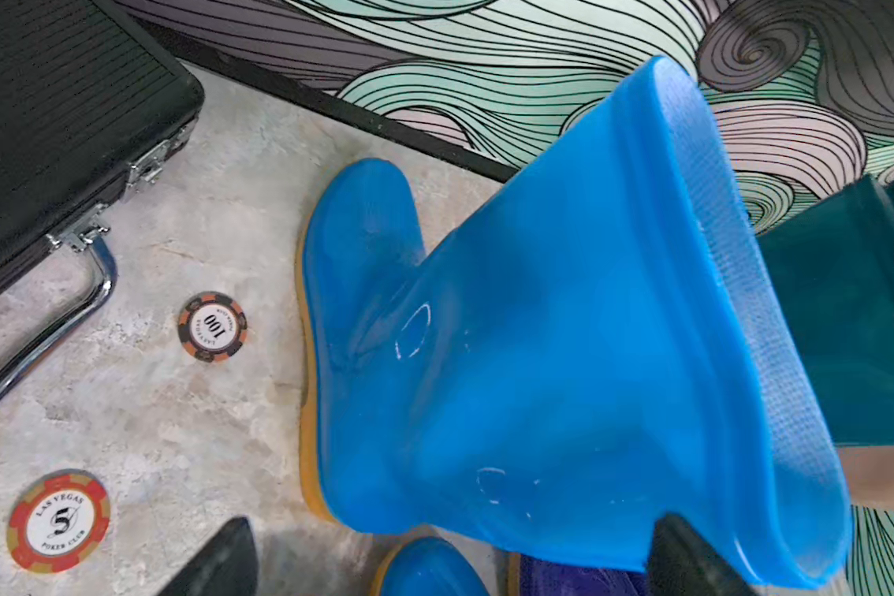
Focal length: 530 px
Would the blue boot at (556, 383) need to move right or left in this photo to end up aligned with the gripper? left
Should the red poker chip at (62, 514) be slid right or left to be centred horizontally, assuming the camera doesn't move? right
Would a 40 mm advance along the gripper axis leave the fingertips short of the level of the blue boot? yep
